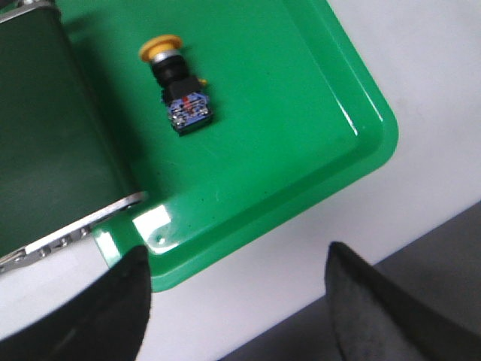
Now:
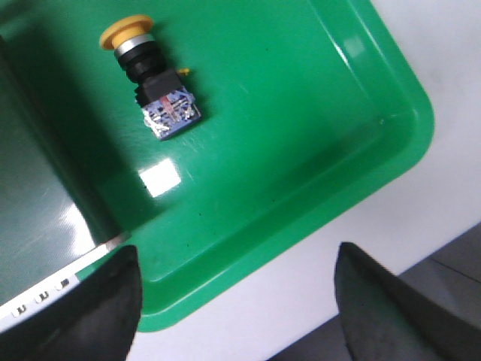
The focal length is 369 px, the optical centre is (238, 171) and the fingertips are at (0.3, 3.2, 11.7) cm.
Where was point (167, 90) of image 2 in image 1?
[188, 92]
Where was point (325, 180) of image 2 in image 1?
[309, 176]
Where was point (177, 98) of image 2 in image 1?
[195, 99]
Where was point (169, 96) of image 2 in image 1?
[189, 96]
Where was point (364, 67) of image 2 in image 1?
[345, 93]
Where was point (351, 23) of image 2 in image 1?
[338, 61]
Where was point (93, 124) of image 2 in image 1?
[124, 118]
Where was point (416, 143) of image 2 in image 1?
[384, 147]
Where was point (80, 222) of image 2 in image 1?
[108, 178]
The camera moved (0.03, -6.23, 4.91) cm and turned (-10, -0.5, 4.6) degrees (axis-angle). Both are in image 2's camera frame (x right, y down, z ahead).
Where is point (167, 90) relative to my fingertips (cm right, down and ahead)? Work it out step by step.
Same point in image 1: (188, 92)
Lens distortion: small
Without the rotation = (188, 92) rotated by (10, 0.5, -4.6) degrees = (179, 26)
Parallax in y = 26 - 90 = -64 px
Pixels from centre = 26 - 171 = -145 px
Depth = (focal length × move down - pixels from centre × move ahead) / parallax = (369 × (-6.23) - (-145) × 4.91) / (-64) = (-2298.87 - (-711.95)) / (-64) = -1586.92 / (-64) = 24.8 cm
Right of the camera = (x - centre x) × depth / focal length = (167 - 238) × 24.8 / 369 = -4.8 cm
Down from the camera = (y - centre y) × depth / focal length = (90 - 171) × 24.8 / 369 = -5.4 cm
Offset = (right, down, depth) - fingertips = (-4.8, -5.4, 24.8) - (0.3, 3.2, 11.7) = (-5.1, -8.6, 13.1) cm
Is that point where the fingertips would close? no
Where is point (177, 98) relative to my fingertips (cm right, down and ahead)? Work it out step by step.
Same point in image 1: (195, 99)
Lens distortion: small
Without the rotation = (195, 99) rotated by (10, 0.5, -4.6) degrees = (188, 33)
Parallax in y = 33 - 98 = -65 px
Pixels from centre = 33 - 171 = -138 px
Depth = (focal length × move down - pixels from centre × move ahead) / parallax = (369 × (-6.23) - (-138) × 4.91) / (-65) = (-2298.87 - (-677.58)) / (-65) = -1621.29 / (-65) = 24.9 cm
Right of the camera = (x - centre x) × depth / focal length = (177 - 238) × 24.9 / 369 = -4.1 cm
Down from the camera = (y - centre y) × depth / focal length = (98 - 171) × 24.9 / 369 = -4.9 cm
Offset = (right, down, depth) - fingertips = (-4.1, -4.9, 24.9) - (0.3, 3.2, 11.7) = (-4.4, -8.1, 13.2) cm
Is that point where the fingertips would close? no
